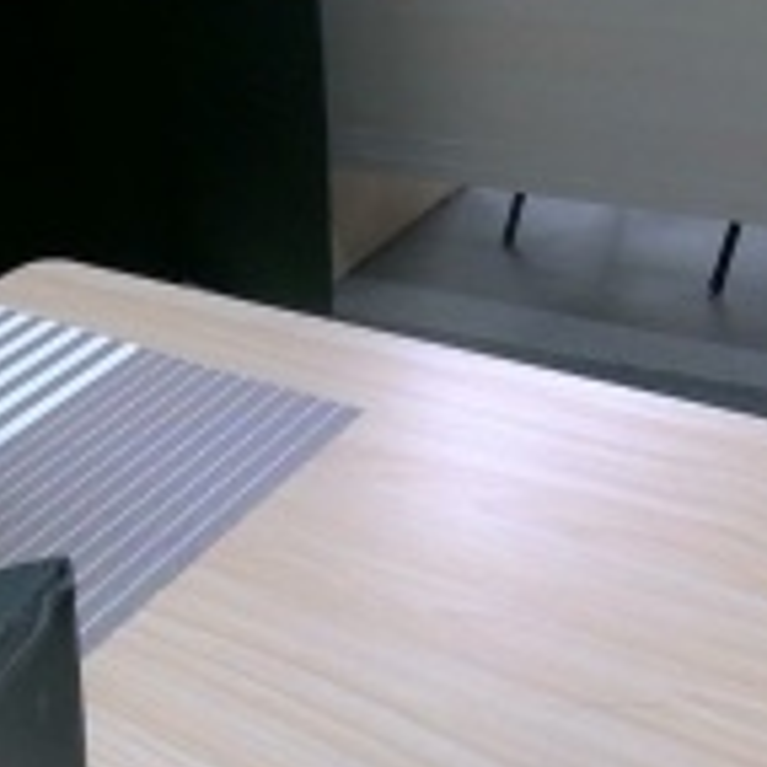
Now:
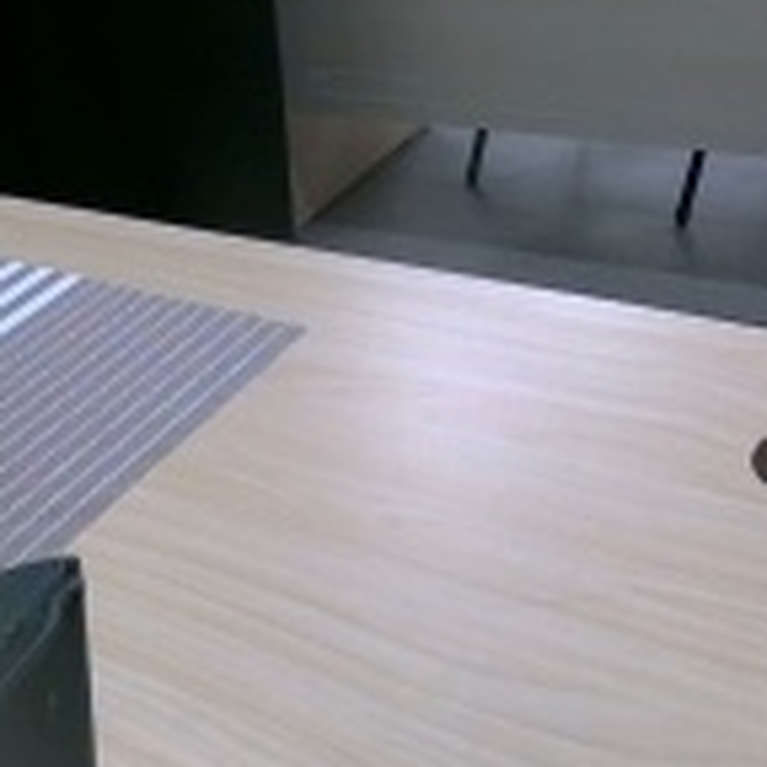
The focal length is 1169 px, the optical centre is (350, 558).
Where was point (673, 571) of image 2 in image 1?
[727, 679]
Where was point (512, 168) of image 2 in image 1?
[548, 230]
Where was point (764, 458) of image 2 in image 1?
out of view
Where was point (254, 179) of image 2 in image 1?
[298, 247]
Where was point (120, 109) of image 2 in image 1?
[167, 162]
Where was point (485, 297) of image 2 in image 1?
[539, 386]
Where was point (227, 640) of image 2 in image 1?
[284, 729]
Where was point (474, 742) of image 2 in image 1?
out of view
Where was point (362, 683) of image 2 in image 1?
out of view
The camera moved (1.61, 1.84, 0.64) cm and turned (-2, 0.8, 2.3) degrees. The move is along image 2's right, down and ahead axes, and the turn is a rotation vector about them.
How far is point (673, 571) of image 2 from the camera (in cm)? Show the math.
Match in image 1: (727, 679)
Lens distortion: small
With the camera's turn undone = (727, 679) rotated by (2, -0.8, -2.3) degrees = (712, 623)
Parallax in y = 623 − 571 = 52 px
Pixels from centre = 623 − 558 = 65 px
Depth = (focal length × move down − pixels from centre × move ahead) / parallax = (1169 × 1.84 − 65 × 0.64) / 52 = (2150.96 − 41.6) / 52 = 2109.36 / 52 = 40.6 cm
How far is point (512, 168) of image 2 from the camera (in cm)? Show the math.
Match in image 1: (548, 230)
Lens distortion: small
With the camera's turn undone = (548, 230) rotated by (2, -0.8, -2.3) degrees = (519, 179)
Parallax in y = 179 − 168 = 11 px
Pixels from centre = 179 − 558 = -379 px
Depth = (focal length × move down − pixels from centre × move ahead) / parallax = (1169 × 1.84 − (-379) × 0.64) / 11 = (2150.96 − (-242.56)) / 11 = 2393.52 / 11 = 217.6 cm
